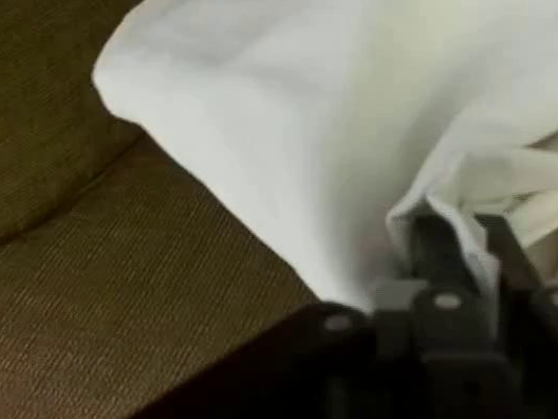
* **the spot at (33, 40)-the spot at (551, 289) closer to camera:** the spot at (551, 289)
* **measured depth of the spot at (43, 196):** 52.1 cm
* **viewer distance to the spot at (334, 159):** 16.6 cm
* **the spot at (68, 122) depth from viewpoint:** 50.3 cm
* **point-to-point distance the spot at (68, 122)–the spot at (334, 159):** 37.0 cm
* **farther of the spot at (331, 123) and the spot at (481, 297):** the spot at (331, 123)
